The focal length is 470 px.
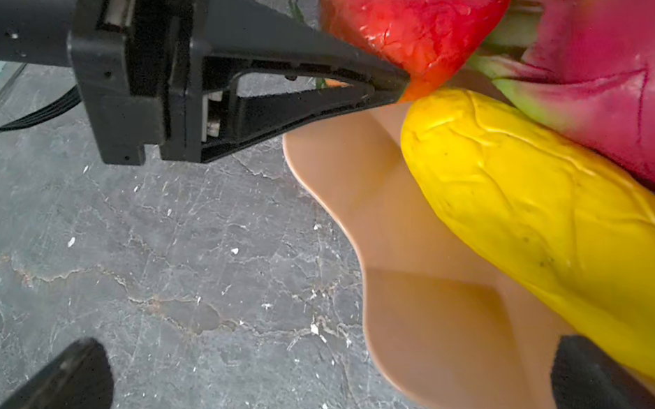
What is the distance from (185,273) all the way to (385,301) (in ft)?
0.575

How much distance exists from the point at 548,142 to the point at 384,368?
8.5 cm

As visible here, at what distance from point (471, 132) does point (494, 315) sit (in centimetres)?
6.0

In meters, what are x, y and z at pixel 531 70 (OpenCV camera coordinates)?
(0.080, -0.050, 0.178)

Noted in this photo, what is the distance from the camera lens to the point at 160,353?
0.993ft

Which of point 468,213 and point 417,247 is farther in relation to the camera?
point 417,247

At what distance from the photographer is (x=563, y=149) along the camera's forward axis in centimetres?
15.0

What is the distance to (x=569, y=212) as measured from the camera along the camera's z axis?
0.139 m

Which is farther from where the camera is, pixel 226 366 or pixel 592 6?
pixel 226 366

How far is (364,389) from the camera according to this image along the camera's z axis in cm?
23.2

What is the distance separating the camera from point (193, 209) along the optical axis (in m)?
0.324

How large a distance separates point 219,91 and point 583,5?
126 mm

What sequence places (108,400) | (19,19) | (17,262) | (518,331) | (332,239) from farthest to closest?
(17,262) > (332,239) > (518,331) > (19,19) > (108,400)

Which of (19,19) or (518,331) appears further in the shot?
(518,331)

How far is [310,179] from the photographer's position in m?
0.201

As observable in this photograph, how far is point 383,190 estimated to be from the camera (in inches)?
8.22

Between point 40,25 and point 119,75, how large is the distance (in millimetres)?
38

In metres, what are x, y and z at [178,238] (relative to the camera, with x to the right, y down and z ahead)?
(-0.099, 0.018, 0.323)

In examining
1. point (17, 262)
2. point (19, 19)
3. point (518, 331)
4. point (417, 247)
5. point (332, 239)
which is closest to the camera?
point (19, 19)

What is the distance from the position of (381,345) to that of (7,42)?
149mm

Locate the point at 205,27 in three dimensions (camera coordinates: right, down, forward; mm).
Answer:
(-34, -46, 125)

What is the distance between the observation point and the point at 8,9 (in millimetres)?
134

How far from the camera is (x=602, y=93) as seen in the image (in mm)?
137
